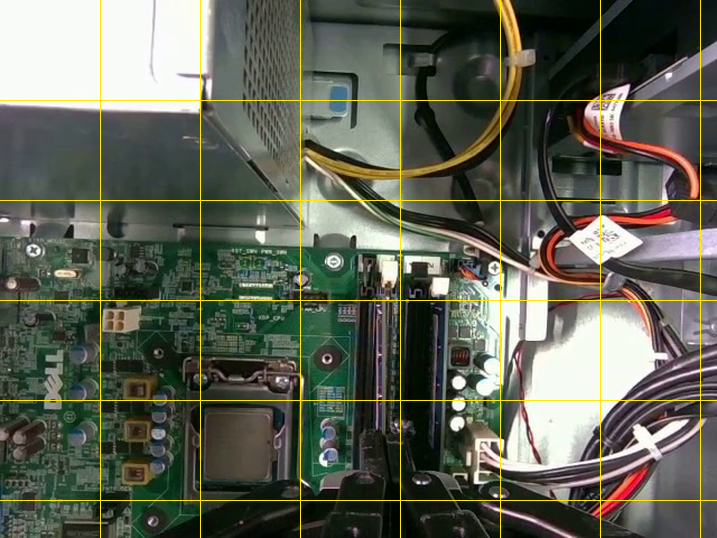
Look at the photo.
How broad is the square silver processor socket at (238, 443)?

About 30 millimeters

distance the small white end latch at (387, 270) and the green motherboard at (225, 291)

About 72 millimeters

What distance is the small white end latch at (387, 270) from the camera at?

About 192 millimeters

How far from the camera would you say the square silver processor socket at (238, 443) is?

About 192 millimeters

